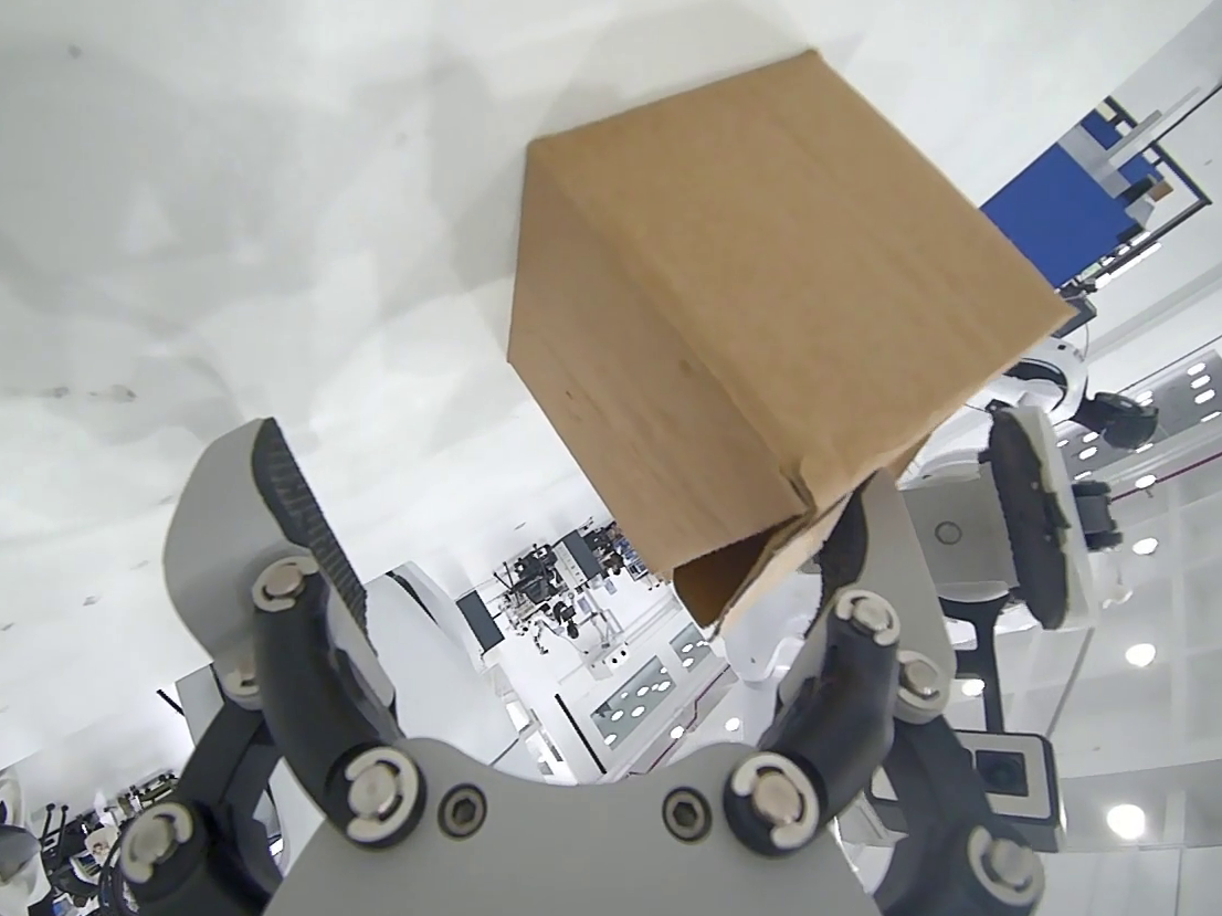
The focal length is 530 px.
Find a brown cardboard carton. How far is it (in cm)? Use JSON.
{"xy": [754, 298], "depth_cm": 8.7}
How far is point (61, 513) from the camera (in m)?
0.102
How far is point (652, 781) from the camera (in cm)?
6.1
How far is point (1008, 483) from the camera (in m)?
0.164
